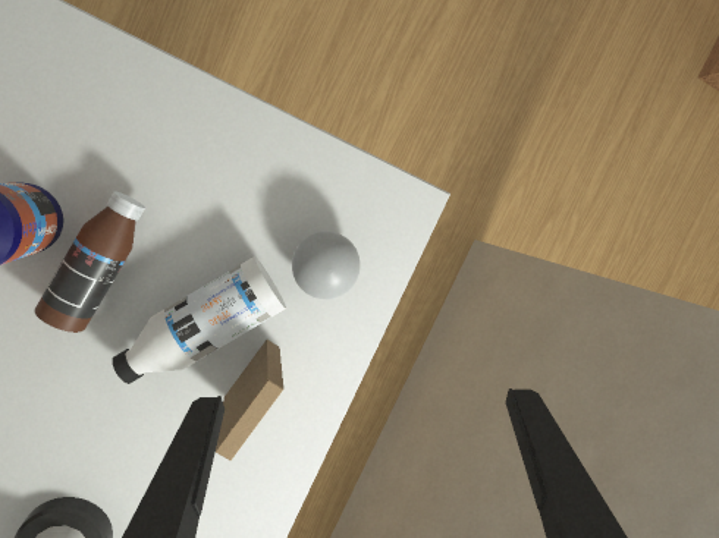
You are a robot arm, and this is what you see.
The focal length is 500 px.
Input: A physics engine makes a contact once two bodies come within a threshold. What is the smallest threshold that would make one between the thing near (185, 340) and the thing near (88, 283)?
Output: 3.7 cm
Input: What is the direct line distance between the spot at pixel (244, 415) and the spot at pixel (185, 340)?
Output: 8.8 cm
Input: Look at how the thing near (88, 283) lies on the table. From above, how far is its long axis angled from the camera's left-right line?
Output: 58 deg
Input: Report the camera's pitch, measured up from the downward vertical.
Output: 15 deg
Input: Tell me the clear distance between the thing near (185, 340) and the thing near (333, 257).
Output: 2.1 cm
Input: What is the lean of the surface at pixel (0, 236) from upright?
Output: 36 deg
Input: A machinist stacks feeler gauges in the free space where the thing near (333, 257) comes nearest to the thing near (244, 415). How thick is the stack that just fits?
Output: 6.7 cm
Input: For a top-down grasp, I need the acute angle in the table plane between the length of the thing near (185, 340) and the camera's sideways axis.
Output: 29 deg
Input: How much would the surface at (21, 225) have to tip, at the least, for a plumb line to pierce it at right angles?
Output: 90 deg
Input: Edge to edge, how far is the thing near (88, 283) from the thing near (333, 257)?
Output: 14.3 cm
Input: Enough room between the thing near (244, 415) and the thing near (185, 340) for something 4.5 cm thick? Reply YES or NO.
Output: NO
